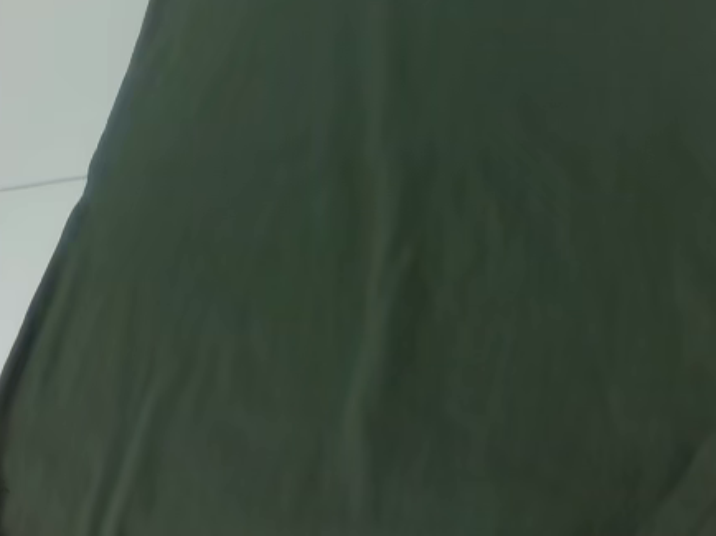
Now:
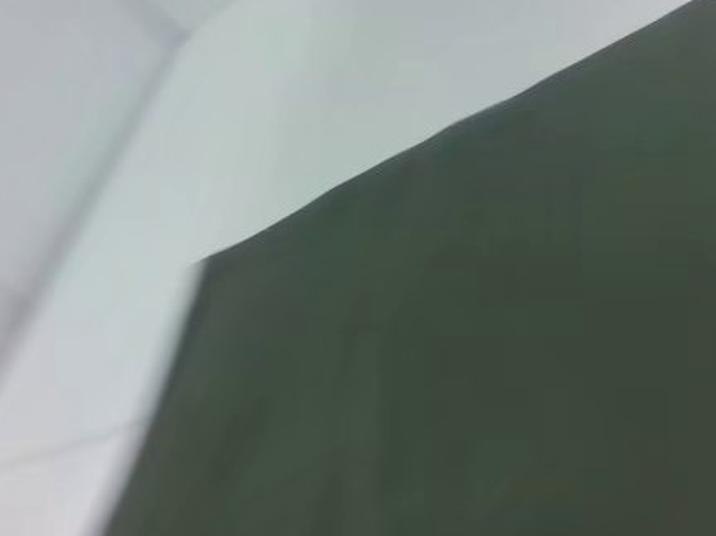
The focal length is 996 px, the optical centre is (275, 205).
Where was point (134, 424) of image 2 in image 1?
[61, 188]
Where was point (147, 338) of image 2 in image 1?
[72, 95]
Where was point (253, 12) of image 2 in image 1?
out of view
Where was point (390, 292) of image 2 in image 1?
[353, 80]
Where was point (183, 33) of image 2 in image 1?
out of view
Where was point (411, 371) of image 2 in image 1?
[375, 171]
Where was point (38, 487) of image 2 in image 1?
out of view
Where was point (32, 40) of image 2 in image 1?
out of view
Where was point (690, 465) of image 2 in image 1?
[679, 309]
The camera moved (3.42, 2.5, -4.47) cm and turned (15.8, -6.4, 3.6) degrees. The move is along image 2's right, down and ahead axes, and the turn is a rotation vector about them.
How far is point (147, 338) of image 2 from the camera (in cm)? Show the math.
In image 1: (72, 95)
Lens distortion: small
Without the rotation = (72, 95) rotated by (-15.8, 6.4, -3.6) degrees = (187, 381)
Shift in y = 381 - 338 = 43 px
Pixels from centre = 381 - 205 = 176 px
Depth = (focal length * move down - pixels from centre * move ahead) / shift = (996 * 2.5 - 176 * (-4.47)) / 43 = (2490 - (-786.72)) / 43 = 3276.72 / 43 = 76.2 cm
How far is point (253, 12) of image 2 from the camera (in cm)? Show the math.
In image 1: out of view, so can't triangulate
Depth by eye: about 106.4 cm
